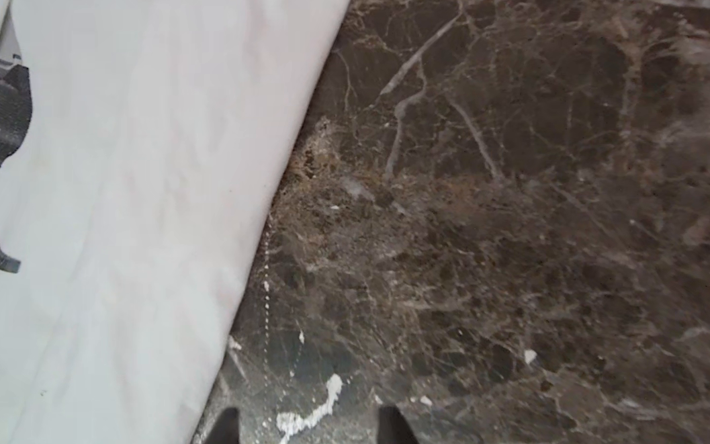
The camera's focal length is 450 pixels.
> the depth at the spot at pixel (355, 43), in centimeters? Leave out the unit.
19.7
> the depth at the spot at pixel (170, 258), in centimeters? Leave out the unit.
20.5
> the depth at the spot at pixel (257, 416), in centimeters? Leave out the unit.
20.2
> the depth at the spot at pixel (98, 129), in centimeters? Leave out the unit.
20.7
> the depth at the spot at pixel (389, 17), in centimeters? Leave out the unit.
19.5
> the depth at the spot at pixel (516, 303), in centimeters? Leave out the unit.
19.1
